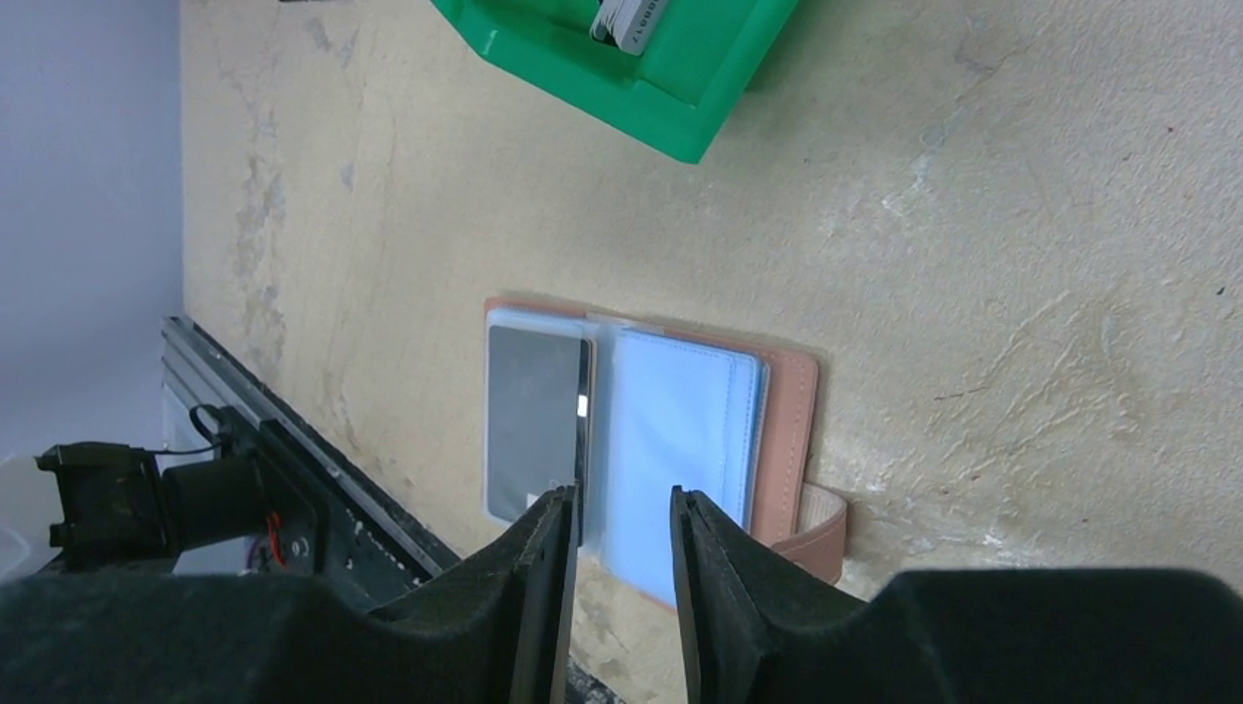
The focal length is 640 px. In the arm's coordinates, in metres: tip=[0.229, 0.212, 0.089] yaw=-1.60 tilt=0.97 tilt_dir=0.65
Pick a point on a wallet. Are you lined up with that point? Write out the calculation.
Wallet: pixel (796, 512)
Going straight down, the gripper lands at: (783, 423)
Offset right in the picture ~ 0.006 m
Offset up in the picture ~ -0.029 m
Picture right, in the arm's axes = (cos(yaw), sin(yaw)) = (cos(-1.60), sin(-1.60)) = (-0.029, -1.000)
Picture up, in the arm's axes = (-sin(yaw), cos(yaw)) = (1.000, -0.029)
Move = offset right * picture right + offset up * picture up = 0.006 * (-0.029, -1.000) + (-0.029) * (1.000, -0.029) = (-0.029, -0.005) m
Goal = tip + move = (0.229, 0.212) + (-0.029, -0.005) = (0.200, 0.207) m
Length of the move = sqrt((-0.029)**2 + (-0.005)**2) = 0.029 m
Lined up (within 0.02 m)? 0.029 >= 0.02, so no
